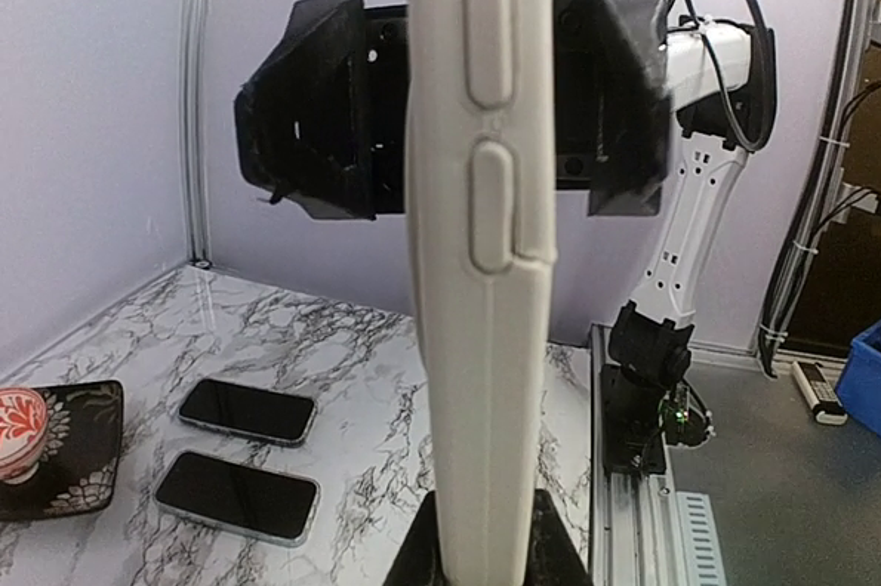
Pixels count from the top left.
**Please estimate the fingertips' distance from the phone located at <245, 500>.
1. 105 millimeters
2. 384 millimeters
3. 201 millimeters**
2.

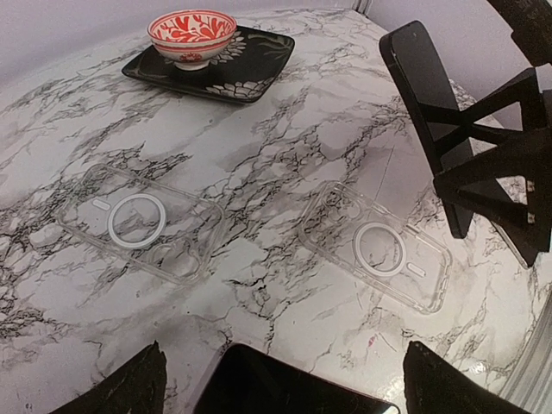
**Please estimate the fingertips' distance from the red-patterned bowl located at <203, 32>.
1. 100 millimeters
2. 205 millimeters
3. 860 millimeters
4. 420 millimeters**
4.

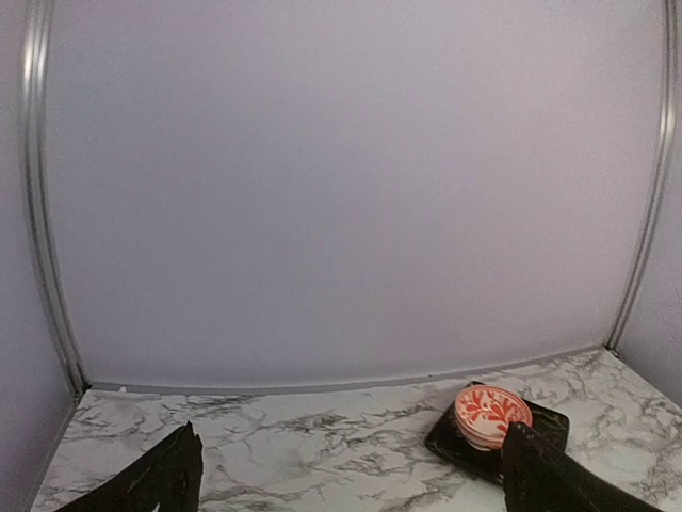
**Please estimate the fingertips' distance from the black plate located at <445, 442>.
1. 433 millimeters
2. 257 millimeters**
1.

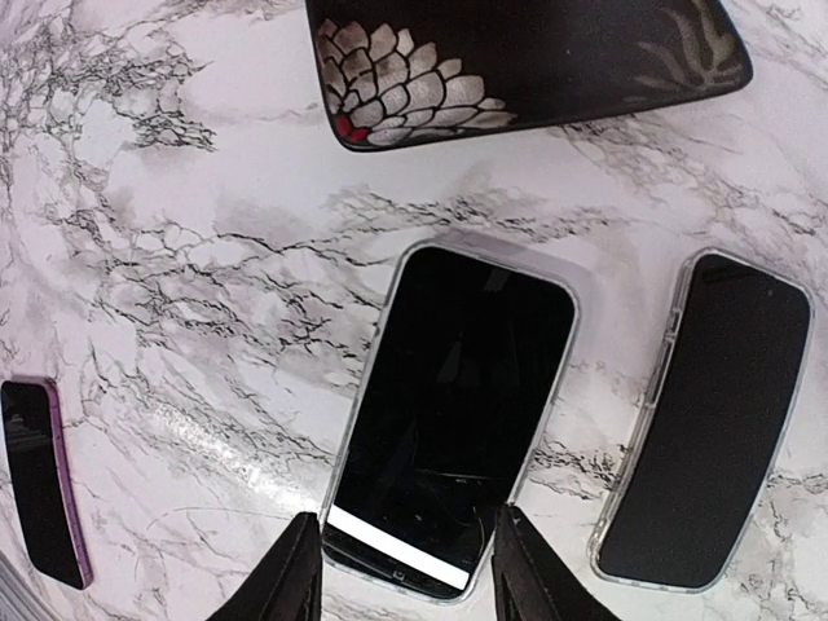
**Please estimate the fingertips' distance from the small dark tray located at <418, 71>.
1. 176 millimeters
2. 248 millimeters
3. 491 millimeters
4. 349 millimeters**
1.

